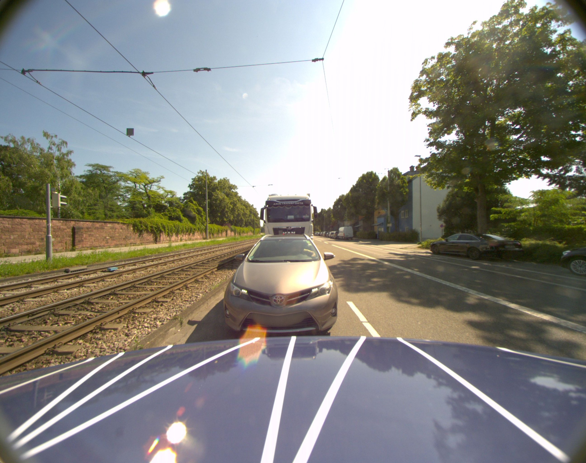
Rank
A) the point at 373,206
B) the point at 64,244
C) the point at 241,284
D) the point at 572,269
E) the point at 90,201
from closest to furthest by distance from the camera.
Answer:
1. the point at 241,284
2. the point at 572,269
3. the point at 64,244
4. the point at 90,201
5. the point at 373,206

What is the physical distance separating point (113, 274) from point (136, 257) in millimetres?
3509

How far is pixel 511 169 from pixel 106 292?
67.4ft

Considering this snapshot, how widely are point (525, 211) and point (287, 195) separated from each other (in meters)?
17.2

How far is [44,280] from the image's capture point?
6.99 metres

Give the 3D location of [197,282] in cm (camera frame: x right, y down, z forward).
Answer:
(-319, 161, 675)

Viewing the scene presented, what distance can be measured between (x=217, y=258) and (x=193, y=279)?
5097 millimetres

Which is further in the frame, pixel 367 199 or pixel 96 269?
pixel 367 199

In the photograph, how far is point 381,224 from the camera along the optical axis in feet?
119

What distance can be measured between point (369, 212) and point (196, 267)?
3627cm

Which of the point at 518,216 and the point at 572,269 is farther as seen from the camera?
the point at 518,216

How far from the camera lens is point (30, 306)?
187 inches

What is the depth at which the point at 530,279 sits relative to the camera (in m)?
6.99

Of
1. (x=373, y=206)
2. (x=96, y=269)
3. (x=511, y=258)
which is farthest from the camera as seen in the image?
(x=373, y=206)

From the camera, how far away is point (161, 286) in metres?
6.49

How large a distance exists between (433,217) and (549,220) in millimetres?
16688

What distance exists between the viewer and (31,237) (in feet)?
37.3

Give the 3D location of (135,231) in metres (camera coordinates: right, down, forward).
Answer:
(-14.32, -0.19, 18.52)

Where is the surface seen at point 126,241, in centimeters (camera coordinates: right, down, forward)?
(-1439, 68, 1767)

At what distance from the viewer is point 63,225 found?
12922 mm

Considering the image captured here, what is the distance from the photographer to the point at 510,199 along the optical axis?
16.2 meters

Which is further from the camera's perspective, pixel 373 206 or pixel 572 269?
pixel 373 206

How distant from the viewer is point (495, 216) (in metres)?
15.7
